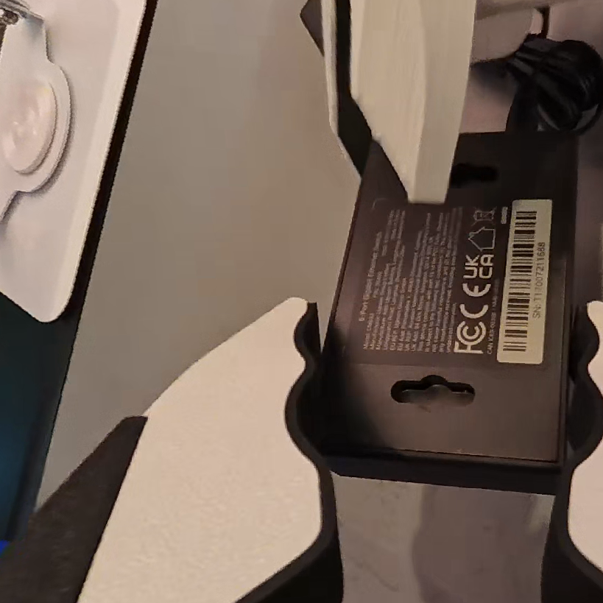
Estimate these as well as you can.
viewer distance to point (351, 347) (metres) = 0.12
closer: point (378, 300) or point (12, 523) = point (378, 300)
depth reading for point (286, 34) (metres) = 0.30
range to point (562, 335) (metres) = 0.11
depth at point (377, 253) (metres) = 0.13
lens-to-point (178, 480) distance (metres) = 0.09
